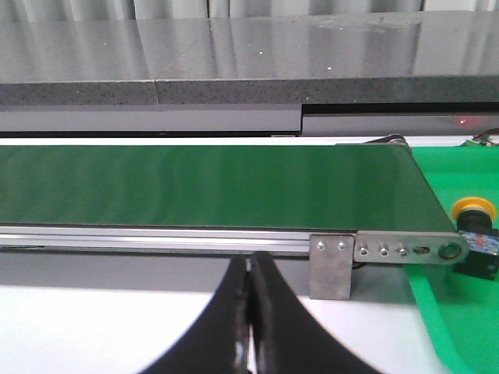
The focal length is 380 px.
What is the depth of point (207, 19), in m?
1.095
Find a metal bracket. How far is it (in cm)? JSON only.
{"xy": [331, 266], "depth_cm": 31.1}
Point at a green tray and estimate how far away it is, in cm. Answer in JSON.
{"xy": [456, 328], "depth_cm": 29.8}
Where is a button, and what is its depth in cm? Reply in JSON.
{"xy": [475, 238], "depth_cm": 34.2}
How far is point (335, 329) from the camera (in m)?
0.306
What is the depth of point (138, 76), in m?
0.609
